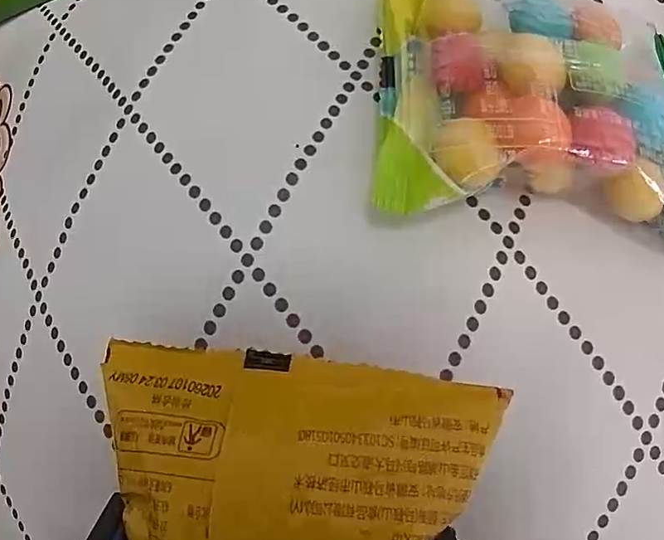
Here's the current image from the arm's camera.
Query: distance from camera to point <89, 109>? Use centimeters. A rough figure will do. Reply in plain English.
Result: Estimated at 15 cm.
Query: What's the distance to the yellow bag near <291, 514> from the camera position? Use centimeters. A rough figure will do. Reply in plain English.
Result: 8 cm or so.
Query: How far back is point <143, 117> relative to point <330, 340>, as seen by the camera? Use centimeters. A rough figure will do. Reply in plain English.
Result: Close to 2 cm.
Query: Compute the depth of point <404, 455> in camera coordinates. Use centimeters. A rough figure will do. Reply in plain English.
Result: The camera is 8 cm from point <404, 455>.
